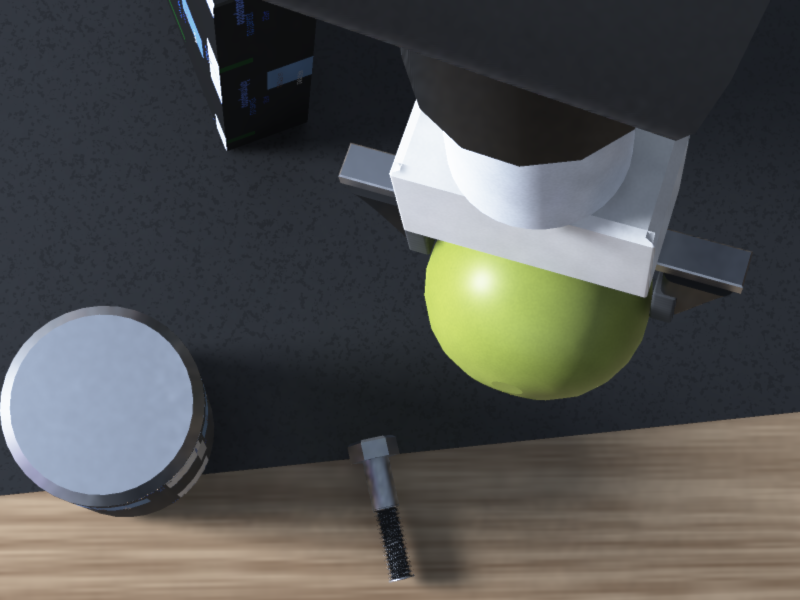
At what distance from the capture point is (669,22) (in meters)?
0.248

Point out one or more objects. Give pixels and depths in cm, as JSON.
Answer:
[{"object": "can", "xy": [108, 412], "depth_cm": 55.2}]

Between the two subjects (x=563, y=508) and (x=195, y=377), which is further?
(x=563, y=508)

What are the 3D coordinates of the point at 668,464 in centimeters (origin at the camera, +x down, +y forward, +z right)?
(7.4, 67.9, 12.0)

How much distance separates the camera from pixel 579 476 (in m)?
0.675

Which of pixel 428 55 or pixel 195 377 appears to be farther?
pixel 195 377

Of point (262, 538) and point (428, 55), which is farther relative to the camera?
point (262, 538)

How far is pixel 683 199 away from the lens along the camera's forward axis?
701 millimetres

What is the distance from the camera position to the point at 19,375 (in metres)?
0.552

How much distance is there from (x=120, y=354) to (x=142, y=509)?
8.4 cm

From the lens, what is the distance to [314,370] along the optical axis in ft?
2.205

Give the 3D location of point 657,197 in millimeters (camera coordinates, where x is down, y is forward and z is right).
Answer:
(-26, 388, 66)

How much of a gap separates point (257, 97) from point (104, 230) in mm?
102

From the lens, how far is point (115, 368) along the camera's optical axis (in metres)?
0.555

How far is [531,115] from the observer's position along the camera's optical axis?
308mm

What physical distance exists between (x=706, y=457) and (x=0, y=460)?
1.021 feet

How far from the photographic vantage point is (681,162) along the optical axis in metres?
0.395
